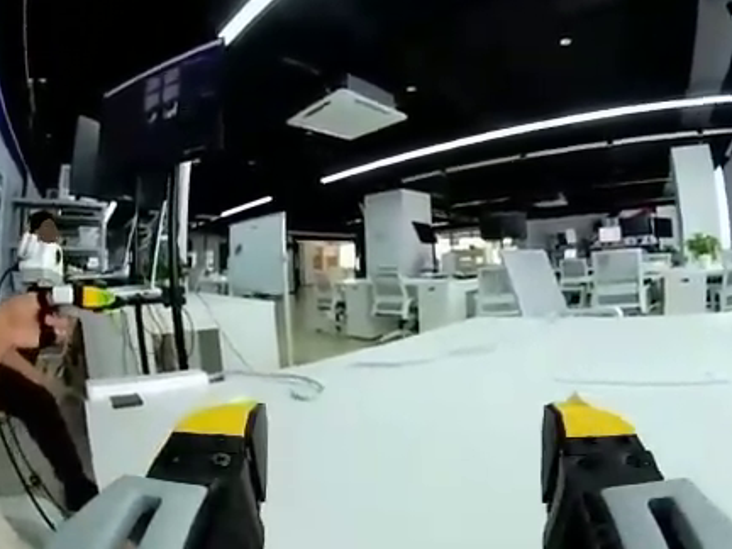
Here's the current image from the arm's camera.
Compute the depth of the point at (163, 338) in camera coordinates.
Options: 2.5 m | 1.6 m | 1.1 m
1.6 m

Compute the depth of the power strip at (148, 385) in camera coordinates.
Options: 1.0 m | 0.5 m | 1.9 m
0.5 m

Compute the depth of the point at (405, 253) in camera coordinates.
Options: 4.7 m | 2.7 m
4.7 m

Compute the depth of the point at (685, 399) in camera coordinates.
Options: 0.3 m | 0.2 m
0.3 m

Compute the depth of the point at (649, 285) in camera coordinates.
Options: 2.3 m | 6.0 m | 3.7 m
2.3 m

